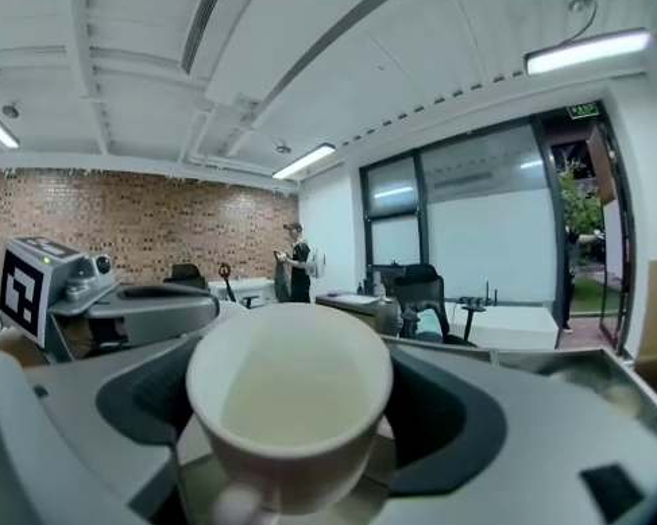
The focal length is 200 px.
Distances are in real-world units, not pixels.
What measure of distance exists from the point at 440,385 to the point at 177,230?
10.990 feet

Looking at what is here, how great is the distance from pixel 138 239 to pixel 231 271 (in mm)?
1532

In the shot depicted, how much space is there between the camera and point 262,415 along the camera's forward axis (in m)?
0.078

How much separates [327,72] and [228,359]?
2.298 m

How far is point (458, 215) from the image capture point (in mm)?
2408

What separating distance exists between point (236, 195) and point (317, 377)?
142.33 inches

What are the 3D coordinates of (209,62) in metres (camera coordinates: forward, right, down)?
(0.940, -0.839, -1.500)

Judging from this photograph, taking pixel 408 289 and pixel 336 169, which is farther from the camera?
pixel 336 169

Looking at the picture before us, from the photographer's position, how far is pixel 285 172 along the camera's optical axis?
9.070 feet

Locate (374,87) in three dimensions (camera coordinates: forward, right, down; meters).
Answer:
(1.714, 0.555, -1.820)

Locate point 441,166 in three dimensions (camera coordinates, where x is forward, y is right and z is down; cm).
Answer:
(246.0, 156.8, -124.3)

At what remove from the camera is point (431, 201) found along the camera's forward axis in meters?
2.621

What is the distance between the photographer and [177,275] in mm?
1848

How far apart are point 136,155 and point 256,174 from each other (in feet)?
6.876

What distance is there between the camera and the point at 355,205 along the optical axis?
309.9cm

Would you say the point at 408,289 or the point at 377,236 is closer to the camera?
the point at 408,289

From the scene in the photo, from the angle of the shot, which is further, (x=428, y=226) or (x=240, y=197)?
(x=240, y=197)

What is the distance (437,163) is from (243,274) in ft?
11.260

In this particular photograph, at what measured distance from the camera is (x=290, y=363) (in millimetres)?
82

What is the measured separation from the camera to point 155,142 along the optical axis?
196.3cm

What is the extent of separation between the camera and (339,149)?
3.012 meters
